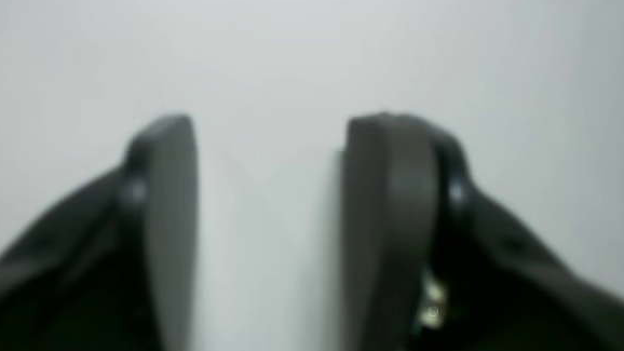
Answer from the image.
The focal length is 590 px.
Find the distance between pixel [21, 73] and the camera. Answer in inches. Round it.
5
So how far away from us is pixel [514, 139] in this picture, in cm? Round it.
13
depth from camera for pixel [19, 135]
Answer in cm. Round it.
12
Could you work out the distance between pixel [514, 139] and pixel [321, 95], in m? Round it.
0.04
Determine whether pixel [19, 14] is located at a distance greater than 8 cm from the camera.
yes
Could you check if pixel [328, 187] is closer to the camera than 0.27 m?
yes
